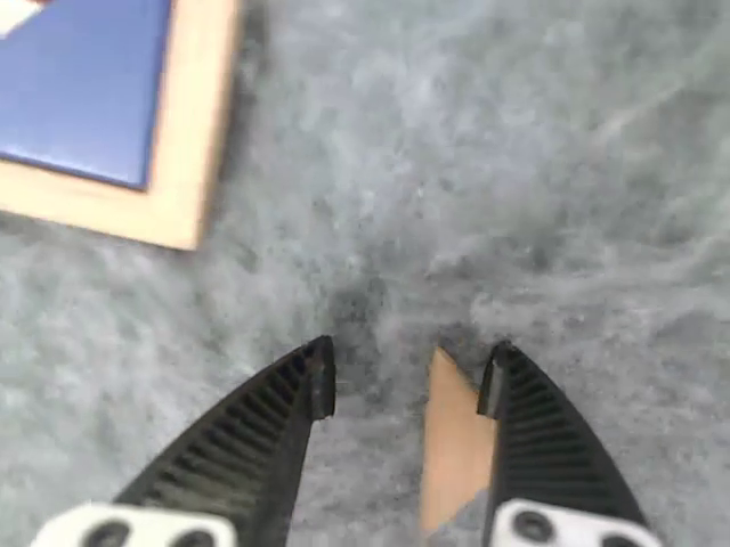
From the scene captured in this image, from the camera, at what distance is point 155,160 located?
0.327 ft

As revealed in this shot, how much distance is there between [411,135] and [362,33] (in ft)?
0.071

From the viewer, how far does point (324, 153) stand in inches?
4.28

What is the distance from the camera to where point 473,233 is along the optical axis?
0.116 meters

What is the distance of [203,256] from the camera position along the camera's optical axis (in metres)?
0.115

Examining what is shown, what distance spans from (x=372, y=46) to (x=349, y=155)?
22 millimetres

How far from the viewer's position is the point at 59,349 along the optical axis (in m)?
0.120

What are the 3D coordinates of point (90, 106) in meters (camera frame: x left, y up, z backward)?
(0.050, 0.030, -0.096)

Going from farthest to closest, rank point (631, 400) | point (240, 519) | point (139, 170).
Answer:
point (631, 400) → point (139, 170) → point (240, 519)

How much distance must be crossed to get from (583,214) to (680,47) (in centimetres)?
3.8

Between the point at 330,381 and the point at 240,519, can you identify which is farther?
the point at 330,381

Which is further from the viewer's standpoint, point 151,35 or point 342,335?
point 342,335

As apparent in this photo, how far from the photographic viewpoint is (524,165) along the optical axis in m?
0.111

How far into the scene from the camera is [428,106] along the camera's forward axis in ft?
0.350

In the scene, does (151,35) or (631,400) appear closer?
(151,35)

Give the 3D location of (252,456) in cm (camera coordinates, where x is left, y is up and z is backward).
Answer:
(1.8, -3.2, -8.8)

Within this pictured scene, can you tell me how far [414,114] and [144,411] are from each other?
3.70 inches

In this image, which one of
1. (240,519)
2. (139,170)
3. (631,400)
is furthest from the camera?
(631,400)

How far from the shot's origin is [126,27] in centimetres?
9.3

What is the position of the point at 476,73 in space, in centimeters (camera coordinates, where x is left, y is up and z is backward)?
(-2.3, 3.9, -10.5)

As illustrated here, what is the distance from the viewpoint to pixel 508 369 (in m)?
0.111

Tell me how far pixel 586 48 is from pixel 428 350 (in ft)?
0.239
